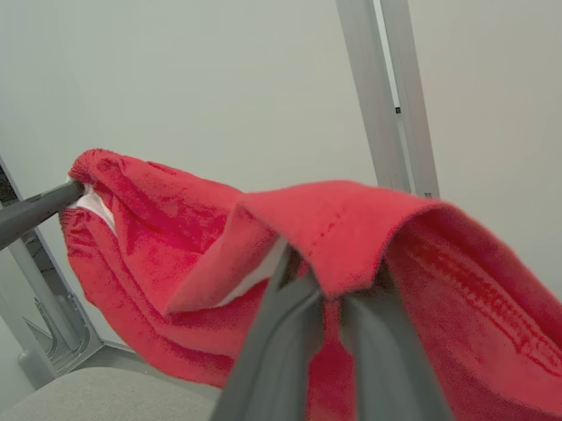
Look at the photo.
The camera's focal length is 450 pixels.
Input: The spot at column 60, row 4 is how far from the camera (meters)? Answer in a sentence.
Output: Looking through the camera, the spot at column 60, row 4 is about 0.735 m away.
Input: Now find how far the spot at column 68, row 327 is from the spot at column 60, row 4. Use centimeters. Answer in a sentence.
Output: Going straight from the spot at column 60, row 4 to the spot at column 68, row 327 covers 85.3 cm.
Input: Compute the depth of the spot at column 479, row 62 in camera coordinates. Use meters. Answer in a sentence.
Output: Seen from the camera, the spot at column 479, row 62 lies at a depth of 0.423 m.
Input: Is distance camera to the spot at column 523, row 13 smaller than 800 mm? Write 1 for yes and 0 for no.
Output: 1
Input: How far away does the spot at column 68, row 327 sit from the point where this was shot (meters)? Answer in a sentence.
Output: Looking through the camera, the spot at column 68, row 327 is about 1.252 m away.
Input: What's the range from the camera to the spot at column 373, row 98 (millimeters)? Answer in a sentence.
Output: The distance between the lens and the spot at column 373, row 98 is 507 mm.
